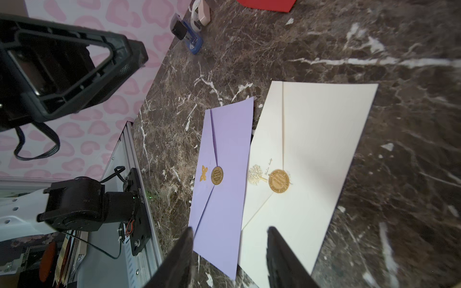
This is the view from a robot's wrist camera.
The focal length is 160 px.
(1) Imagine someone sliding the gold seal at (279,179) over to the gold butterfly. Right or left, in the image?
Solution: left
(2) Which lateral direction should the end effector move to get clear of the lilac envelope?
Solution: right
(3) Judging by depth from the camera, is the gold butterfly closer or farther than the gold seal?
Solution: farther
